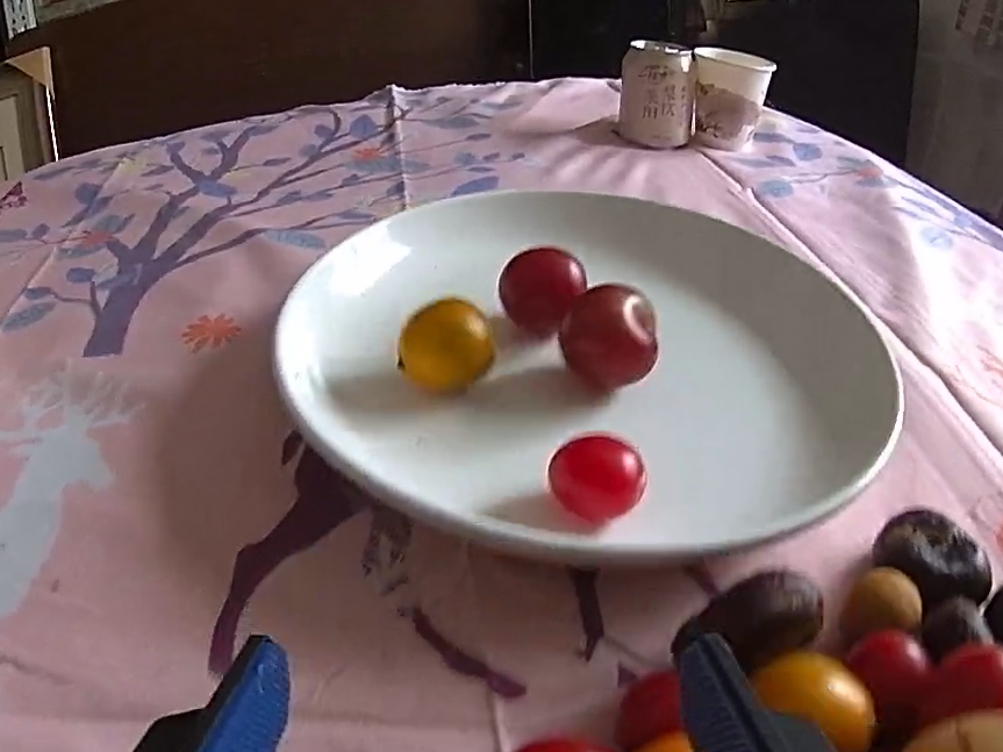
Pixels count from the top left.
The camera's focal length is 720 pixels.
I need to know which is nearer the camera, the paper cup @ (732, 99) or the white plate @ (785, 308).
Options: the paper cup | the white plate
the white plate
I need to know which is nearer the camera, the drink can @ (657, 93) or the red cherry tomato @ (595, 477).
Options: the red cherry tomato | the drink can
the red cherry tomato
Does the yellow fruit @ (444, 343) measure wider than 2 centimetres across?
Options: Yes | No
Yes
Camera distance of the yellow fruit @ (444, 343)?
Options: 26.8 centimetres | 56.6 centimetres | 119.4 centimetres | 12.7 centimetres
26.8 centimetres
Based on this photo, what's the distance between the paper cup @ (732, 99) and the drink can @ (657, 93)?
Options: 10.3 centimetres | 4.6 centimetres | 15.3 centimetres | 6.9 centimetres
6.9 centimetres
